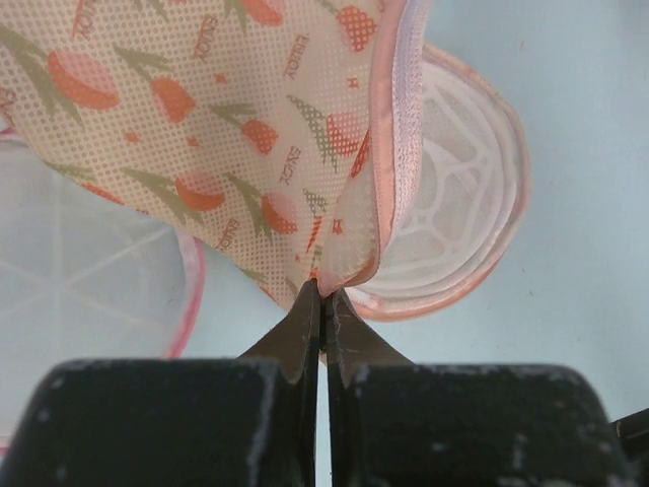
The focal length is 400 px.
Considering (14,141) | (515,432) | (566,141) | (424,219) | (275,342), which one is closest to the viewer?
(515,432)

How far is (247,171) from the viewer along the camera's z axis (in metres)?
0.207

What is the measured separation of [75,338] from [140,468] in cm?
23.8

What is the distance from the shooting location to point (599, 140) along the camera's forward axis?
12.71 inches

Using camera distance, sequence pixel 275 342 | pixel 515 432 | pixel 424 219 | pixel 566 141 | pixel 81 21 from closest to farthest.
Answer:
pixel 515 432 < pixel 275 342 < pixel 81 21 < pixel 424 219 < pixel 566 141

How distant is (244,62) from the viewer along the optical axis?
0.182 m

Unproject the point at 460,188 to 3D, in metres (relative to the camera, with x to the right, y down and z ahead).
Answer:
(0.099, -0.043, 0.294)

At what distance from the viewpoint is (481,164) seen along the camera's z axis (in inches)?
11.71

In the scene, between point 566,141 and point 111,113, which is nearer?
point 111,113

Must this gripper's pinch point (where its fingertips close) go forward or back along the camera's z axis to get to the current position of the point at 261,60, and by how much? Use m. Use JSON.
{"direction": "forward", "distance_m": 0.032}

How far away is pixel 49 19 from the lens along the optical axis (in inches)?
6.49

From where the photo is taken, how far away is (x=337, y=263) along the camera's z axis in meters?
0.124

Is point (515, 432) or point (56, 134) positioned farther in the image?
point (56, 134)

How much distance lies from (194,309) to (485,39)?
28.1cm

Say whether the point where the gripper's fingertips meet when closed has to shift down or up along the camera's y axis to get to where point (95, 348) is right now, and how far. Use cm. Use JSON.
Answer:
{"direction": "down", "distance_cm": 4.1}

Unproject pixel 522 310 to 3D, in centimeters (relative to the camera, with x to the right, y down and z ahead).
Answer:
(15.6, 5.2, 31.7)

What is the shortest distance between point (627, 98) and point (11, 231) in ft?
1.480

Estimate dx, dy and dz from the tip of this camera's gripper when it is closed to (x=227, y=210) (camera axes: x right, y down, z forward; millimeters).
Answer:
(-53, -38, 68)

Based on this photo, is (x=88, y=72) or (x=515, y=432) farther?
(x=88, y=72)

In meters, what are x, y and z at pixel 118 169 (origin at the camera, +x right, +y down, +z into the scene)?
(-0.106, -0.039, 0.199)

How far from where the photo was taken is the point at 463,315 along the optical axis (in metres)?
0.303

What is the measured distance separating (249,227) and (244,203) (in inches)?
0.54

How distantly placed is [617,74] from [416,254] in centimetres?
22.9

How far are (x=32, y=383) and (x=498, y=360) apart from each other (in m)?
0.313

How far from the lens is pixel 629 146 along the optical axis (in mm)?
331

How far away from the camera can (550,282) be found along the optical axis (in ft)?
1.054

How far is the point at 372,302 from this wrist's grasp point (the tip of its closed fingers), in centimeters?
12.7
